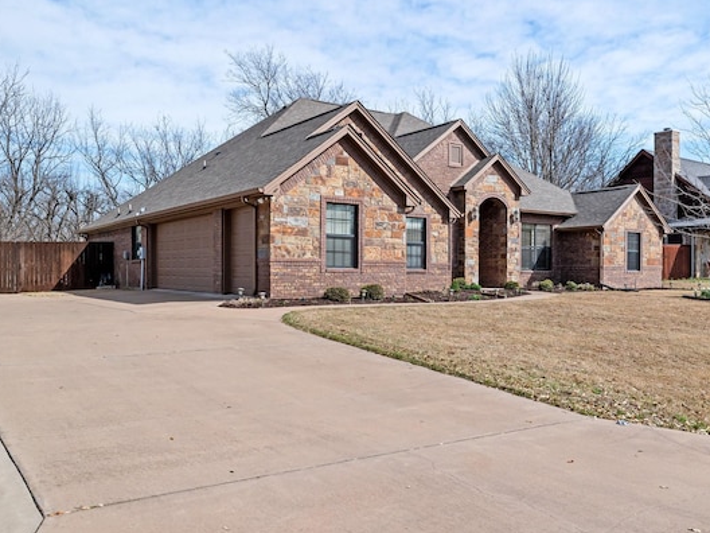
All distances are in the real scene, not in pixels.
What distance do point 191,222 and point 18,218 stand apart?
20.8m

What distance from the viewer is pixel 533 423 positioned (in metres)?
5.81

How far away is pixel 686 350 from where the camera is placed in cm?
1058

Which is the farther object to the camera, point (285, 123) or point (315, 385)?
point (285, 123)

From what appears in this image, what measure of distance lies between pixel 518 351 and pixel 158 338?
5552 millimetres

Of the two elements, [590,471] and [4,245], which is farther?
[4,245]

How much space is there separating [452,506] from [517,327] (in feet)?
29.2

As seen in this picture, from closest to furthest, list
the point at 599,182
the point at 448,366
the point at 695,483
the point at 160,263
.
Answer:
the point at 695,483 < the point at 448,366 < the point at 160,263 < the point at 599,182

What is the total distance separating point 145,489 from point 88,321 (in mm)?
8536

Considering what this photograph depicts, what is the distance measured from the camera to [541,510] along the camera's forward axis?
12.3 ft

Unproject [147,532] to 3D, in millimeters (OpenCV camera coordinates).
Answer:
(-1122, 1434, 3332)

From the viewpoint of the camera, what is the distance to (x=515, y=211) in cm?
2327

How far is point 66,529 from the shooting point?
3.33 meters

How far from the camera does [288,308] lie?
13997mm

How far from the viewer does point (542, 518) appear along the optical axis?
365cm

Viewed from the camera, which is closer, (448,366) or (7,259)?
(448,366)

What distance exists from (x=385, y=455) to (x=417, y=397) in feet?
6.25

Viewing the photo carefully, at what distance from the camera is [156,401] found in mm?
6068

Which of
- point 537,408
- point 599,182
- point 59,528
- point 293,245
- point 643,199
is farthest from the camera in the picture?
point 599,182

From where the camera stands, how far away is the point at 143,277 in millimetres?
22189

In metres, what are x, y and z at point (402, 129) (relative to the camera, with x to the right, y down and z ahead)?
(2.08, -5.94, 26.80)

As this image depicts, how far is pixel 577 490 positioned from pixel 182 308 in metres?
10.9

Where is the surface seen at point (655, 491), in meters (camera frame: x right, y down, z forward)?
(2.03, 1.52, 4.16)
